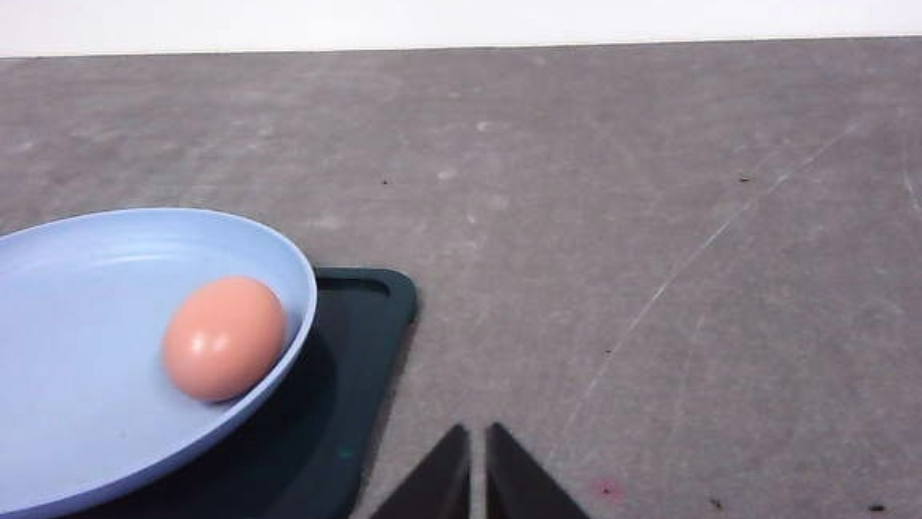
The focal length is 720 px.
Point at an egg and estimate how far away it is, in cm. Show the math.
Pixel: (224, 333)
Edges: (176, 386), (271, 290)
Size in the image = √((271 − 176)² + (386 − 290)²) = 135 px
True size ≈ 5.1 cm
Depth = focal length × true size ÷ size in the image = 720 × 5.1 ÷ 135 = 27.2 cm
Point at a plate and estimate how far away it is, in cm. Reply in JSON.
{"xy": [68, 417], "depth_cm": 29.6}
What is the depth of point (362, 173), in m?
0.485
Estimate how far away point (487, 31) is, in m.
0.698
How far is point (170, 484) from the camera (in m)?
0.266
